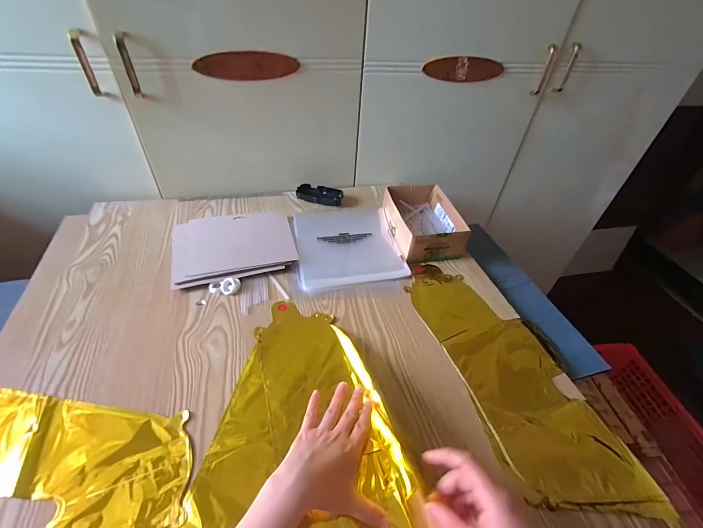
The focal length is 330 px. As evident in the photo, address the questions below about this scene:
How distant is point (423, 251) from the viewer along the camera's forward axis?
639 mm

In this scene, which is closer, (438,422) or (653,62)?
(438,422)

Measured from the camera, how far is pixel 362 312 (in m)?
0.562

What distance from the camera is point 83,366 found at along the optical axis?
0.464 meters

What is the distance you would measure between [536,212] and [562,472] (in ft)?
4.401

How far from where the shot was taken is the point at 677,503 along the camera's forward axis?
30.18 inches

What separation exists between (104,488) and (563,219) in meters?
1.694

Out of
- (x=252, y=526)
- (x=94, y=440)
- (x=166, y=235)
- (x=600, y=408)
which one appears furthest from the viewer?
(x=600, y=408)

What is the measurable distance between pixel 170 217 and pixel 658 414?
1.248 meters

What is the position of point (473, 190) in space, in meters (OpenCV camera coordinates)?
(0.375, -0.228, 1.014)

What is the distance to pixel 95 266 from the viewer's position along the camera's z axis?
1.983 ft

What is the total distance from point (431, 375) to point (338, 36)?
2.215ft

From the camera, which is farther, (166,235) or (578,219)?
(578,219)

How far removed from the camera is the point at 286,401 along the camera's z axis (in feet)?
1.445

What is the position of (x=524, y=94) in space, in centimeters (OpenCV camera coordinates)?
(43.8, -42.8, 83.2)

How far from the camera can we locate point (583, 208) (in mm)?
1413

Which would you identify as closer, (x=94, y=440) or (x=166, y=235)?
(x=94, y=440)

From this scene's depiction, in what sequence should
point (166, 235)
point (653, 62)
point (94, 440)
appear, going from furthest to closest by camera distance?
point (653, 62)
point (166, 235)
point (94, 440)

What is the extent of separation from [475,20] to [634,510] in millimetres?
974

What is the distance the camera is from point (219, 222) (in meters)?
0.693

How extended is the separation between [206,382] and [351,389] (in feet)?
0.662

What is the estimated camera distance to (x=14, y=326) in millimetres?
503

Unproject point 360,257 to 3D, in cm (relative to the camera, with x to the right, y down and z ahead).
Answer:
(1.7, -1.3, 66.1)
